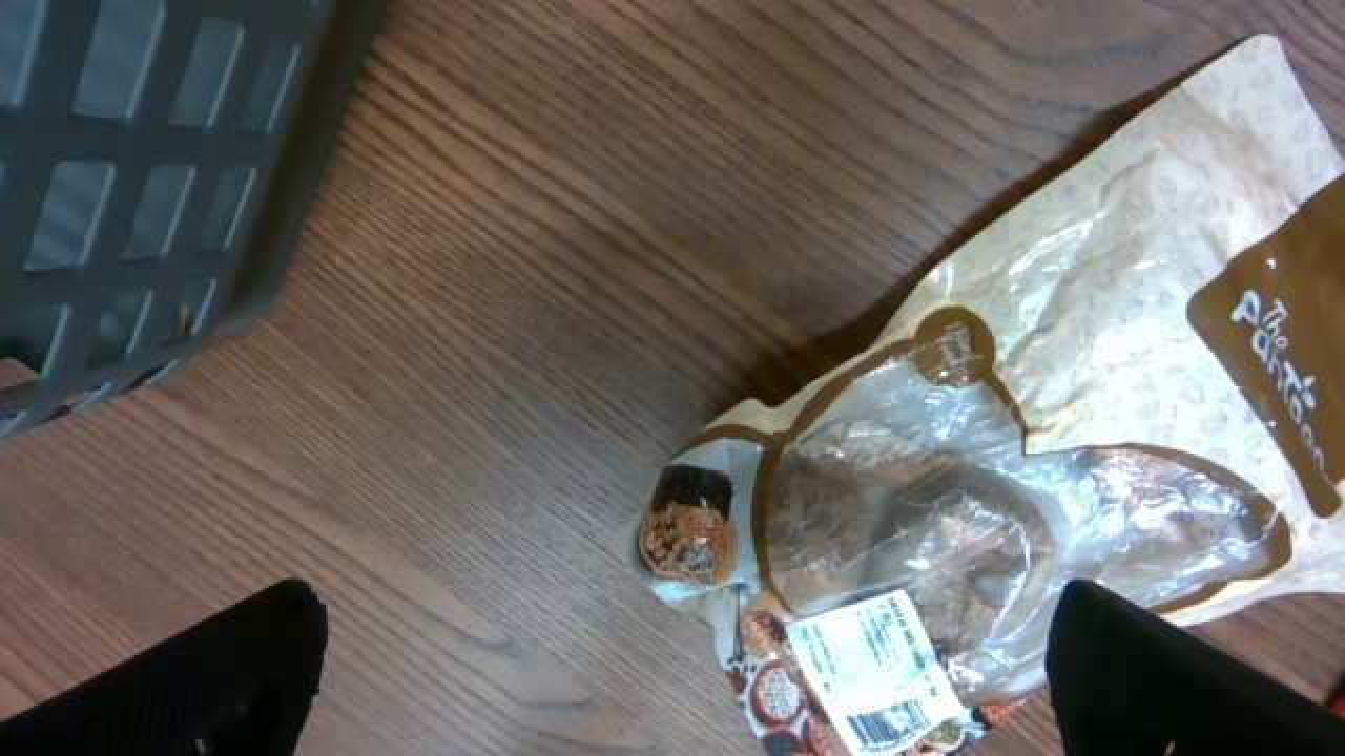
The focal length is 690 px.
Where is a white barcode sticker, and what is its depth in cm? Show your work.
Position in the image: (875, 675)
Opposite edges: (819, 701), (929, 647)
Apparent span = sqrt((929 - 819)^2 + (701 - 647)^2) = 123 px
Actual span: about 3.8 cm
Depth = focal length * actual span / apparent span = 690 * 3.8 / 123 = 21.3 cm
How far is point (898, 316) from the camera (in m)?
0.204
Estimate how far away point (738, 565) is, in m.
0.208
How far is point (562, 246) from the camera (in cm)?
23.0
